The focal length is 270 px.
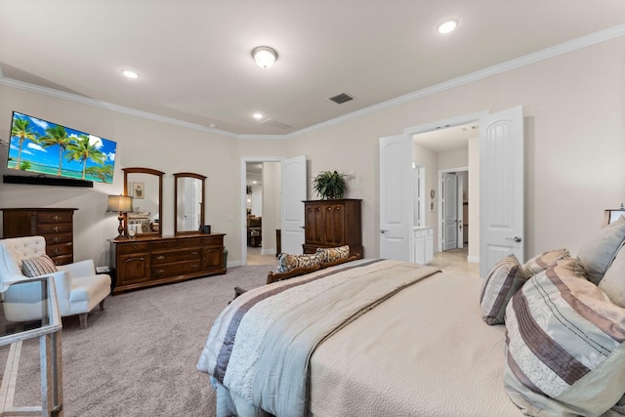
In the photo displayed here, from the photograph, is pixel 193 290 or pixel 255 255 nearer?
pixel 193 290

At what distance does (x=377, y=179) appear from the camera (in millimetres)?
4328

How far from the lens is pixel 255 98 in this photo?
3934 millimetres

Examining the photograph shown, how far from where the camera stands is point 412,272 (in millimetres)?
2162

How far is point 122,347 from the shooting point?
92.1 inches

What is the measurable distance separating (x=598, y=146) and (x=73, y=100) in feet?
21.0

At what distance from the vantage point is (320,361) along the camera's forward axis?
1.04 meters

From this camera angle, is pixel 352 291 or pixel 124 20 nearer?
pixel 352 291

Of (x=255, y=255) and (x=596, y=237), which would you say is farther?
(x=255, y=255)

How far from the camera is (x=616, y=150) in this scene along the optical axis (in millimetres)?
2480

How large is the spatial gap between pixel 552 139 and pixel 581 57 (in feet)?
2.66

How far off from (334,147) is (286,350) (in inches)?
166

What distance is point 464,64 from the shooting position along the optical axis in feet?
10.1

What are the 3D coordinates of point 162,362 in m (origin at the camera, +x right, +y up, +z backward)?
(-1.18, -1.21, -2.10)

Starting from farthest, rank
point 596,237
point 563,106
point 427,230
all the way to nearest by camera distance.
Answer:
point 427,230 → point 563,106 → point 596,237

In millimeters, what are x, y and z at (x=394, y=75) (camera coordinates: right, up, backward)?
(1016, 1655, -3328)

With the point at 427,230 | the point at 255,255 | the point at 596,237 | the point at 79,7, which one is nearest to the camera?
the point at 596,237

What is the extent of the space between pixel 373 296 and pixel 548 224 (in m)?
2.52

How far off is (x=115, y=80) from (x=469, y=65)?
4.32 m

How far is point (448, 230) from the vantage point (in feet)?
25.4

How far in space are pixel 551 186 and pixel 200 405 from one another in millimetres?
3713

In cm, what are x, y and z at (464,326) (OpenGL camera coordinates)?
(73, -57, -128)

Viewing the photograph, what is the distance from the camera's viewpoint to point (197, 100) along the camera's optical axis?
4.00 meters
